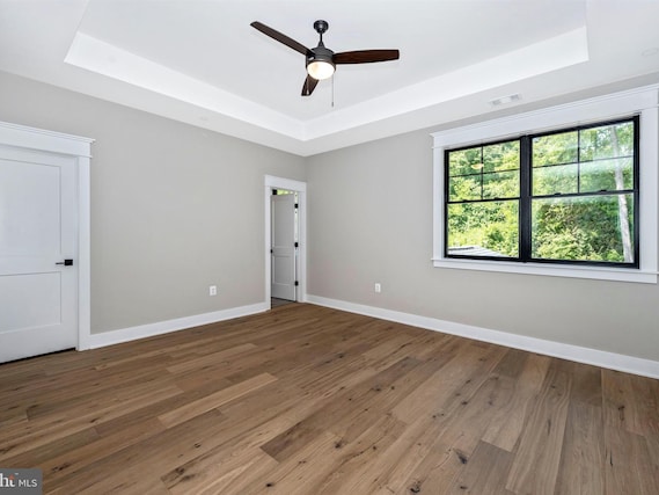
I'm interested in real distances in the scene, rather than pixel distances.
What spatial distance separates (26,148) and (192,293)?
2.26m

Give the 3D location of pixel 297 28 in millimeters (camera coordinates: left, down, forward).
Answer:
(278, -1885, 2692)

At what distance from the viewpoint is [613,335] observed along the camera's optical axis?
9.62 ft

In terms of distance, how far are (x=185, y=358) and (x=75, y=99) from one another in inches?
116

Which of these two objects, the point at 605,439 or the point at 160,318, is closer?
the point at 605,439

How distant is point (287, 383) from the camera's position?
8.68 ft

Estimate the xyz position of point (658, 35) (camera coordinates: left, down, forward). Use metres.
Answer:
(-2.38, -1.53, 2.23)

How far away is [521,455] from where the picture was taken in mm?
1784

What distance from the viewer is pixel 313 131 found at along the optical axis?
15.6ft

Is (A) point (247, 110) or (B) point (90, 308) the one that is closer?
(B) point (90, 308)

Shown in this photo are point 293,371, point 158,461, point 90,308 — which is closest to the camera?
point 158,461

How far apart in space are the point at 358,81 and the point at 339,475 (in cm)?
364

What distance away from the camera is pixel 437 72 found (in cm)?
337

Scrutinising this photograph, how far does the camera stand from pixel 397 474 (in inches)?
64.3

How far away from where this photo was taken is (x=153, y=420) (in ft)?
6.93

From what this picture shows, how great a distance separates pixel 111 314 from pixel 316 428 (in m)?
2.84

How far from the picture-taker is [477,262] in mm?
3743

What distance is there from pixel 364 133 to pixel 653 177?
310 centimetres

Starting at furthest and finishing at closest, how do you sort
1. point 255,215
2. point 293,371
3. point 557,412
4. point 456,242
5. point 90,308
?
point 255,215
point 456,242
point 90,308
point 293,371
point 557,412

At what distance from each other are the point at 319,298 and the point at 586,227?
12.7ft

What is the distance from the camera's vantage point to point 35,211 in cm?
312

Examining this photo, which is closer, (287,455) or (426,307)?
(287,455)

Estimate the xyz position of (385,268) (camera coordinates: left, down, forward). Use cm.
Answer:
(-83, 31, 466)
